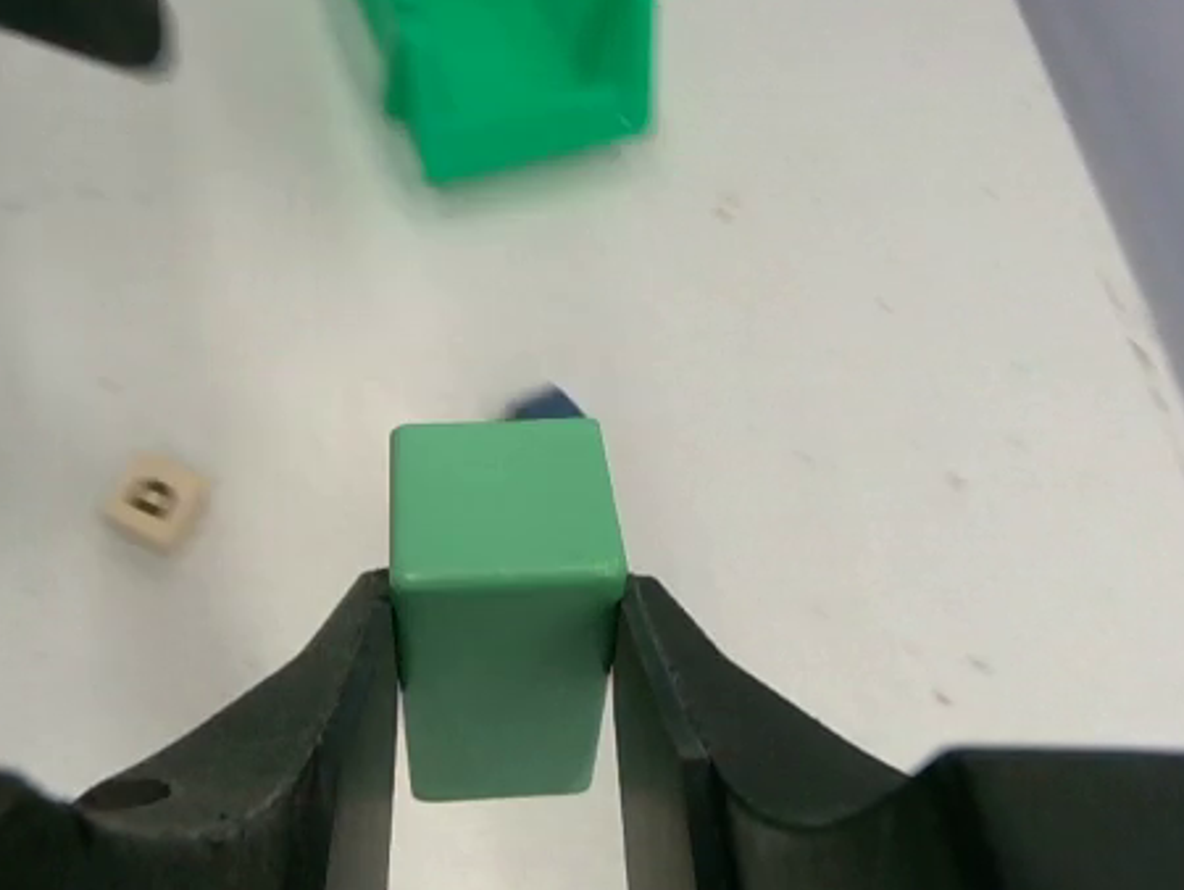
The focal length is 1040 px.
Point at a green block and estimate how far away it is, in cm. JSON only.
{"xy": [509, 567], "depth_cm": 12.8}
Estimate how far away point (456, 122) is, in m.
0.46
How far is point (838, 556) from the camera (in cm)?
46.9
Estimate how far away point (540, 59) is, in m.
0.52
